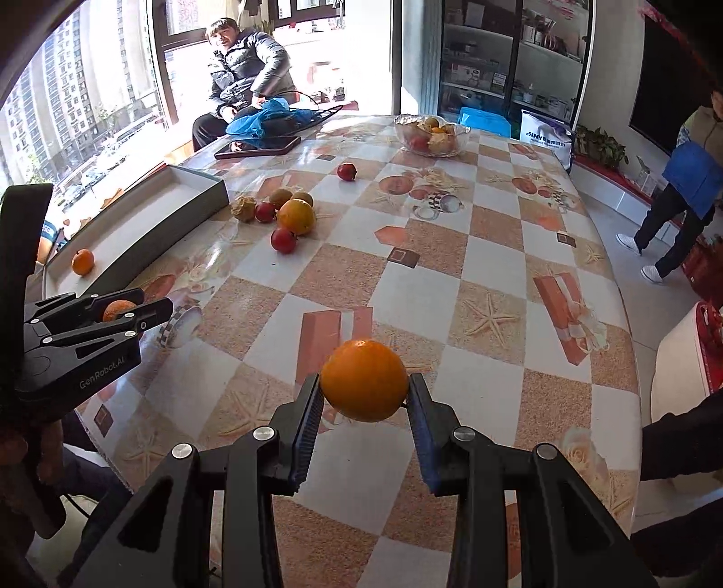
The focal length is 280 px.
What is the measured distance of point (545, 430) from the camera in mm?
143

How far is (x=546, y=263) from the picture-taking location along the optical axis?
0.770ft

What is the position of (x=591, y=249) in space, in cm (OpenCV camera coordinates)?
(27.1, -7.1, 24.5)

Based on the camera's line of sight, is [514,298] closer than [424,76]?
Yes

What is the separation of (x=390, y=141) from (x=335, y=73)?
950 millimetres

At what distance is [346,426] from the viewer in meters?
0.15

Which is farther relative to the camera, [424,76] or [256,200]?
[424,76]

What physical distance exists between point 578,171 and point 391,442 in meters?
1.99

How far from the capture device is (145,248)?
22.9cm

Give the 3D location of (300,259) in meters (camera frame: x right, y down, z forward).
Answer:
(-0.056, -0.043, 0.238)

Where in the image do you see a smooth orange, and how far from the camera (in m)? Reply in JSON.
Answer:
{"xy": [364, 381], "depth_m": 0.099}

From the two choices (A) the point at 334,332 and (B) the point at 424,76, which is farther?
(B) the point at 424,76

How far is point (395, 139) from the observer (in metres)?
0.42

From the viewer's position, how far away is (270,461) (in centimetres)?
6.6

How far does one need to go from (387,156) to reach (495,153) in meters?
0.21

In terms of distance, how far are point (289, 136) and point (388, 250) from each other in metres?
0.37

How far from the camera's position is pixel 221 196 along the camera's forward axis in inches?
11.43

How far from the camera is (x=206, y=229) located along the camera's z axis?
27.5 cm
